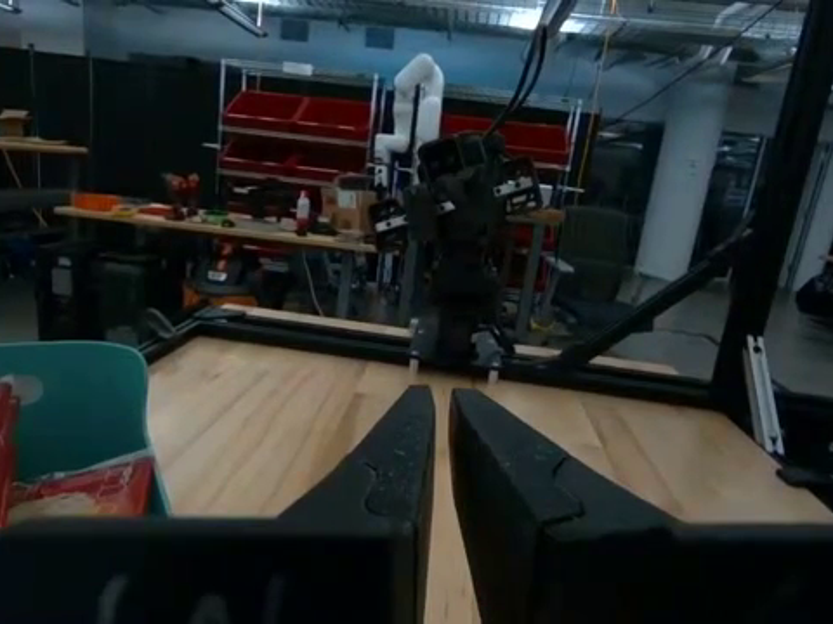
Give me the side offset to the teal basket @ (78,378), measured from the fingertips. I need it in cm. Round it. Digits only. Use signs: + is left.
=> +23
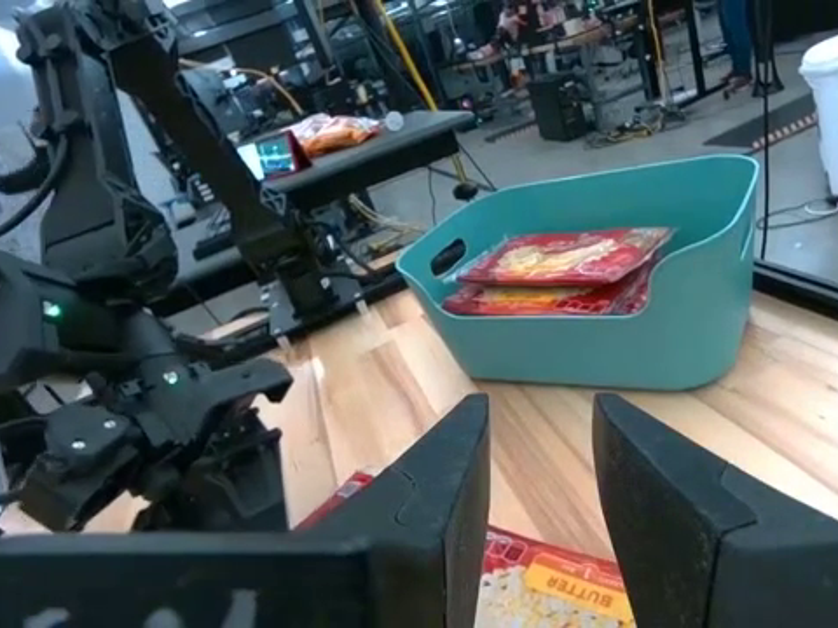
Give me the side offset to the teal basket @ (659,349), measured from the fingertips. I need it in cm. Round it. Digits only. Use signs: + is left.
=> -10
